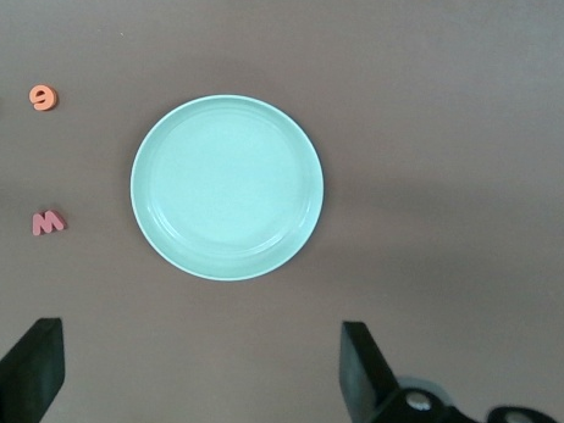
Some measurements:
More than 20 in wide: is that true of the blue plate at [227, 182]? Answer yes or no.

No.

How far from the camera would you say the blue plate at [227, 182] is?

Approx. 20 in.

